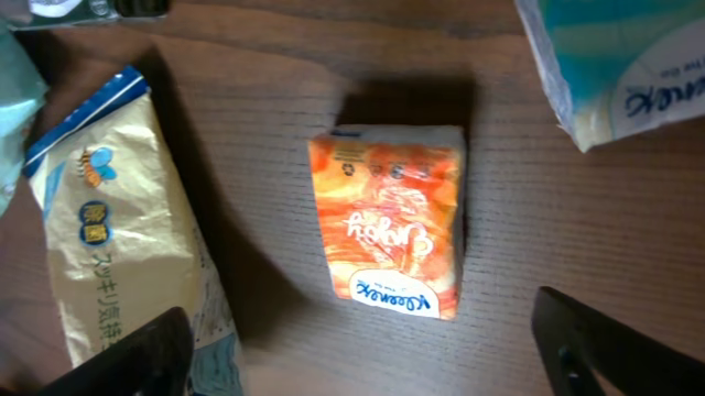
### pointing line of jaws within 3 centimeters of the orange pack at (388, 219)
yes

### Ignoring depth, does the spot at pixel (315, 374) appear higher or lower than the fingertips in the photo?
The spot at pixel (315, 374) is lower in the photo.

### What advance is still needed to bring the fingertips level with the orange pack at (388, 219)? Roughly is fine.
4 centimeters ahead.

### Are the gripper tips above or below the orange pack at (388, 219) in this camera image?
The gripper tips appear below the orange pack at (388, 219) in the camera image.

